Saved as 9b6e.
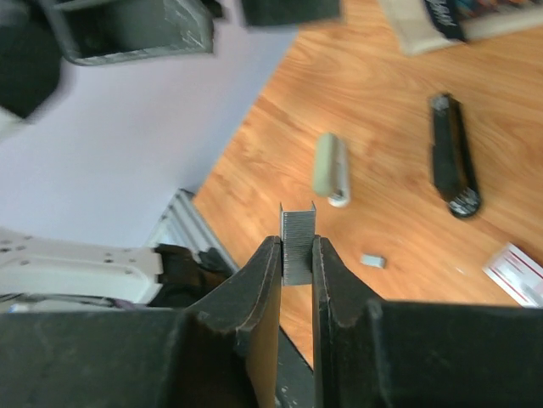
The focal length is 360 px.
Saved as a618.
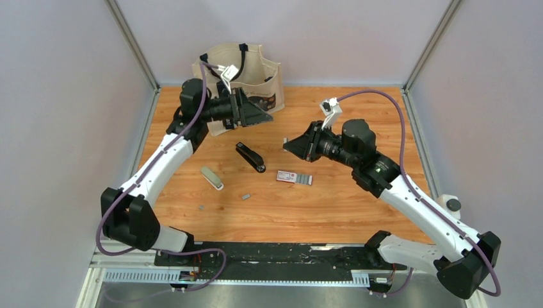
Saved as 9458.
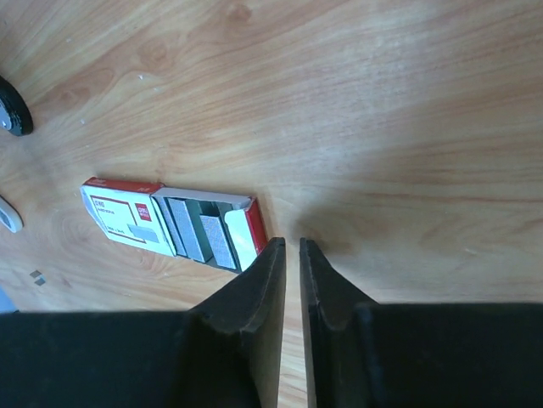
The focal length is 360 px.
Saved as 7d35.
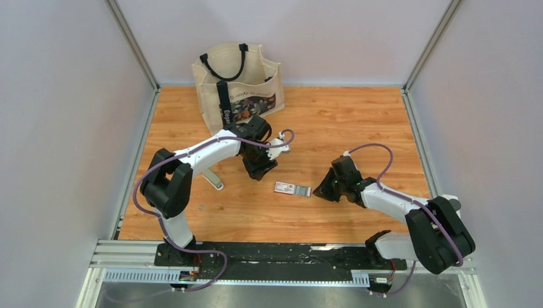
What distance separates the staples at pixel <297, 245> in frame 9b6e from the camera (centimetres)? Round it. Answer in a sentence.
It's about 14cm away.
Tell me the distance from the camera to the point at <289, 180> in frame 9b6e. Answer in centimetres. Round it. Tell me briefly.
Somewhere near 61cm.
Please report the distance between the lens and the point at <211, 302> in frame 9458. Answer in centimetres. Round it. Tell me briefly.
8cm.
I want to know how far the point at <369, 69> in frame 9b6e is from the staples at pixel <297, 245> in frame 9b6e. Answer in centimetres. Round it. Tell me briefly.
Somewhere around 50cm.
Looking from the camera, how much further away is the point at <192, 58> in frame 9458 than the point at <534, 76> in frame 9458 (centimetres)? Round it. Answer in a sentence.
Depth difference is 6cm.
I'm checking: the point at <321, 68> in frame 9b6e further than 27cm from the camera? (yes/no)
yes
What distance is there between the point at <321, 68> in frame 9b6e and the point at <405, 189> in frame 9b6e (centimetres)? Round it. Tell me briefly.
approx 30cm
